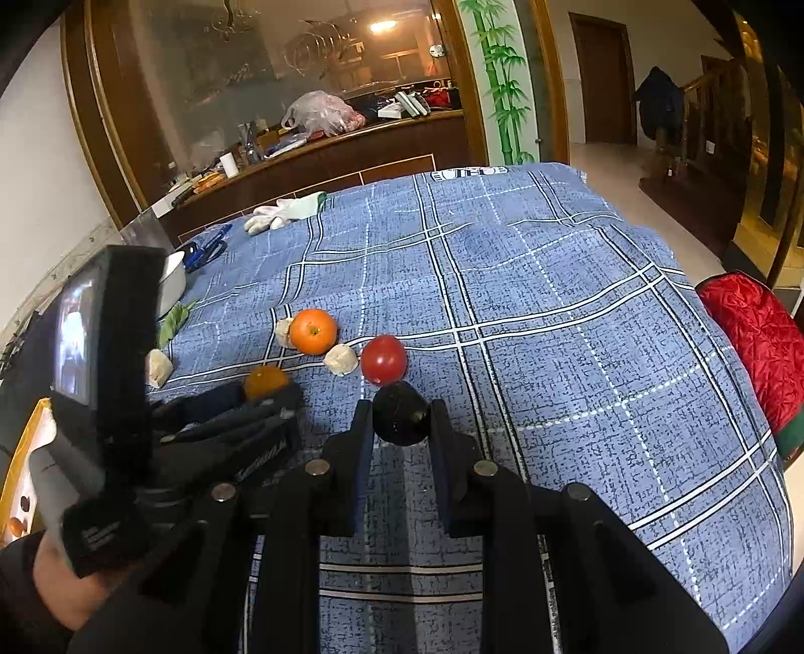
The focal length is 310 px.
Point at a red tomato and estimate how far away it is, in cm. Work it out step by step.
Location: (383, 359)
Edge pixels: (361, 367), (405, 352)
Size in pixels = sqrt((405 - 361)^2 + (367 - 352)^2) = 46 px
Actual size ≈ 2.9 cm
Distance = focal length * actual size / size in pixels = 310 * 2.9 / 46 = 19.5 cm
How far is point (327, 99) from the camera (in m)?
0.667
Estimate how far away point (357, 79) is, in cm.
69.4
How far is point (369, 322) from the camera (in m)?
0.246
